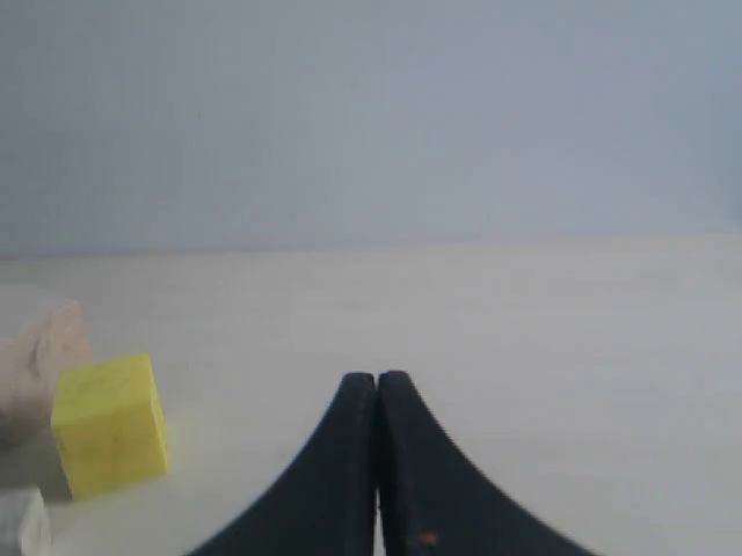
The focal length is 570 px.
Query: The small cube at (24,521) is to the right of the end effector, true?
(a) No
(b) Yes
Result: a
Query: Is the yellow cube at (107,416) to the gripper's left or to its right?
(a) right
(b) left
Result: b
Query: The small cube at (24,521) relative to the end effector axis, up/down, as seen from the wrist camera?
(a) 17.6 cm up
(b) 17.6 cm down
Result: b
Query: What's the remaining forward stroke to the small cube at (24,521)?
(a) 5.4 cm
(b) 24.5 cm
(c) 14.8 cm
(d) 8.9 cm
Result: c
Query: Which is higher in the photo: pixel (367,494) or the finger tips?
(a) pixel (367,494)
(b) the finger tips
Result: b
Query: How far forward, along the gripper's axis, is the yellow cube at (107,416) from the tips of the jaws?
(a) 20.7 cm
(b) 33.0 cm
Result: a
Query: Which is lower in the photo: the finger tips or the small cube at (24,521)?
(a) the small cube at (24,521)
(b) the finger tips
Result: a
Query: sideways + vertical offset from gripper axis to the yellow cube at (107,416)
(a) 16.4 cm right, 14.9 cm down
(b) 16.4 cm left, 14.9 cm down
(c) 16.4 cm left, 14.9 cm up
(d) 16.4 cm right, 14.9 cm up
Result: b
